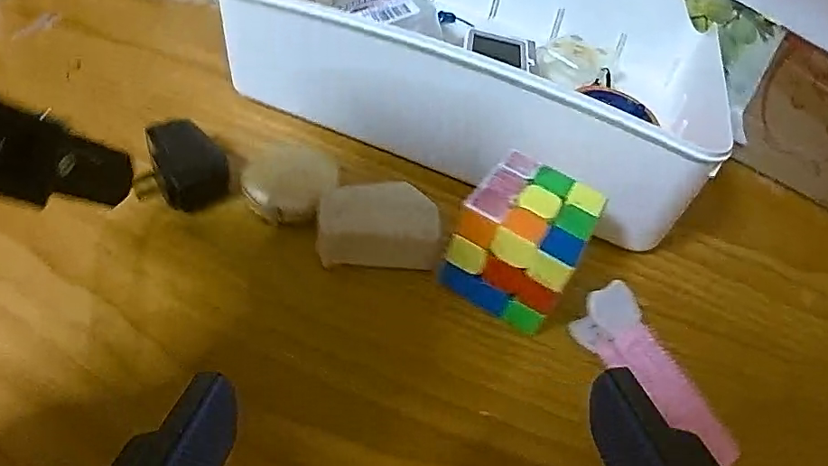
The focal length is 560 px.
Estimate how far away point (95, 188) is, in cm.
14.3
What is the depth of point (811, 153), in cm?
43.2
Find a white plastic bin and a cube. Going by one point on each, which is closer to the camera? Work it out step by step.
White plastic bin: at (450, 109), depth ≈ 29.0 cm
Cube: at (525, 228), depth ≈ 23.1 cm
Depths: 23.1 < 29.0
Answer: cube
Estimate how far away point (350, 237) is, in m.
0.26
